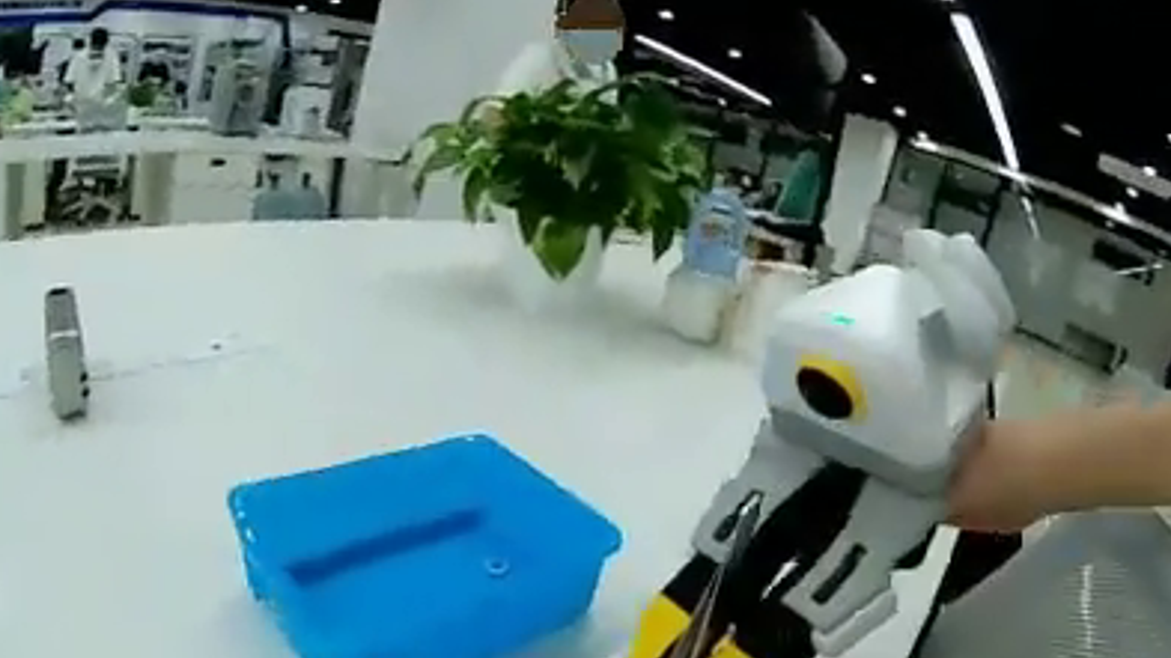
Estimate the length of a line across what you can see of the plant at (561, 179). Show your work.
Actual size ~ 31.7 cm
Edges: (462, 202), (698, 149)
Size in pixels = sqrt((698 - 462)**2 + (202 - 149)**2) = 242 px
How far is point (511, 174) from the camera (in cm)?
72.2
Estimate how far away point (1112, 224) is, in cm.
388.5
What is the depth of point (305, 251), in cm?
81.6
